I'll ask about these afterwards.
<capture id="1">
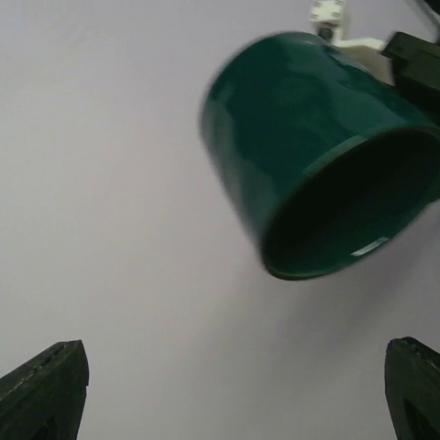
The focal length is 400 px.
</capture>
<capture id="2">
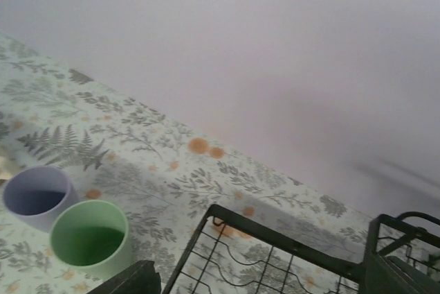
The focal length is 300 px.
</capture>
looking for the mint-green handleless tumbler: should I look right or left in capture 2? Left.
